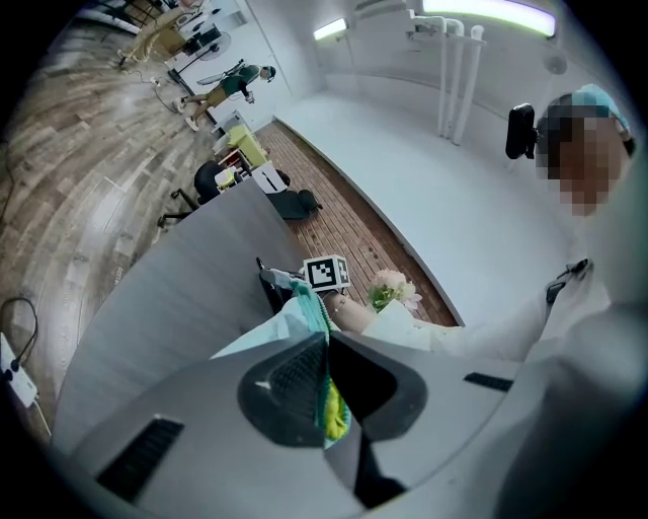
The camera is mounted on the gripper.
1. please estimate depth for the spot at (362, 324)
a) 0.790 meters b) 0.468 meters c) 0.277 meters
c)
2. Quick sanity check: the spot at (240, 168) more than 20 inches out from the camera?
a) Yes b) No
a)
